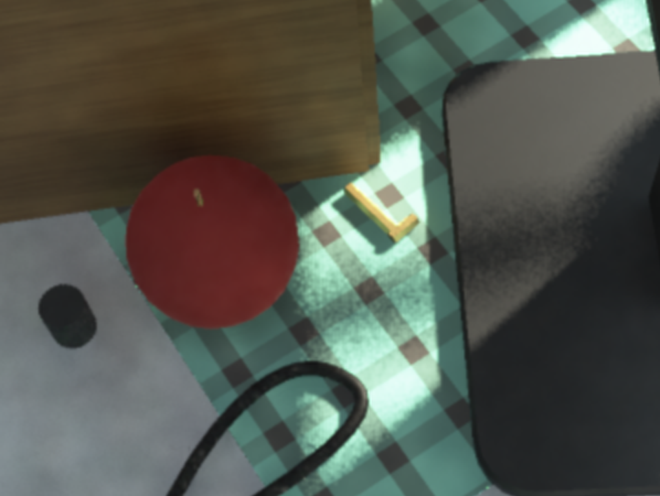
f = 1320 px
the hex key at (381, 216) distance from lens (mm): 621
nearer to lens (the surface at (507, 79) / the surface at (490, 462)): surface at (490, 462)
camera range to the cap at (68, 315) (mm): 589
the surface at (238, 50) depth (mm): 538
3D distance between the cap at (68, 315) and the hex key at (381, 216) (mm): 152
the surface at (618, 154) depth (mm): 623
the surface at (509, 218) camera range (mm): 612
